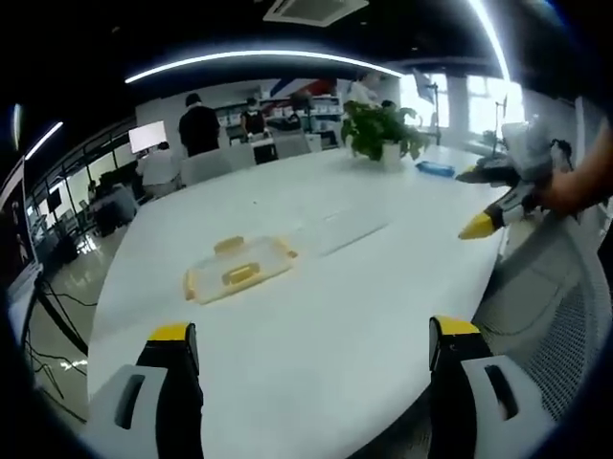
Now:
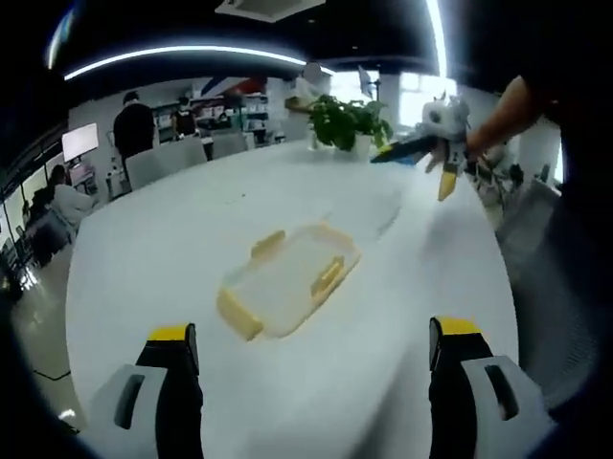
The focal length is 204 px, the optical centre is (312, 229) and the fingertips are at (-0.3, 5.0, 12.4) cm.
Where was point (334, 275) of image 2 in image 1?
[247, 276]
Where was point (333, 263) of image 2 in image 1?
[245, 266]
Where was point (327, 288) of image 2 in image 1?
[238, 283]
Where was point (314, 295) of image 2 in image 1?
[226, 284]
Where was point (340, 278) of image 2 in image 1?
[256, 280]
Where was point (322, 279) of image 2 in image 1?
[230, 275]
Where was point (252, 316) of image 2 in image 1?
[191, 288]
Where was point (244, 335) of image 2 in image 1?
[186, 296]
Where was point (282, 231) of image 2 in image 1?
[240, 237]
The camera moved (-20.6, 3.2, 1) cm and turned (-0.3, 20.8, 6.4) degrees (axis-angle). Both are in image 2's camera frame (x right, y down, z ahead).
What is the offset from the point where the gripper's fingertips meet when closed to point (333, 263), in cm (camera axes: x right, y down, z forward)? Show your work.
Match in image 1: (245, 266)
Lens distortion: small
Without the rotation = (245, 266) rotated by (0.3, -20.8, -6.4) degrees = (153, 286)
Shift in x = 153 - 333 = -180 px
Pixels from centre = 153 - 312 = -159 px
Depth = (focal length * move right - pixels from centre * move ahead) / shift = (204 * (-20.6) - (-159) * 1) / (-180) = (-4202.4 - (-159)) / (-180) = -4043.4 / (-180) = 22.5 cm
Right of the camera = (x - centre x) * depth / focal length = (333 - 312) * 22.5 / 204 = 2.3 cm
Down from the camera = (y - centre y) * depth / focal length = (263 - 229) * 22.5 / 204 = 3.8 cm
From the fingertips = (right, down, depth) - fingertips = (2.3, 3.8, 22.5) - (-0.3, 5.0, 12.4) = (2.6, -1.2, 10.1) cm
If I closed now, would that point be between the fingertips? no
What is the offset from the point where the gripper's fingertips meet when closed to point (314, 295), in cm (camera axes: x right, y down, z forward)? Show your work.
Match in image 1: (226, 284)
Lens distortion: too large to triangulate
Depth by eye ≈ 19.8 cm
Right of the camera ≈ 0.2 cm
Down from the camera ≈ 6.6 cm
From the fingertips = (right, down, depth) - fingertips = (0.2, 6.6, 19.8) - (-0.3, 5.0, 12.4) = (0.5, 1.6, 7.4) cm
If I closed now, would that point be between the fingertips? no
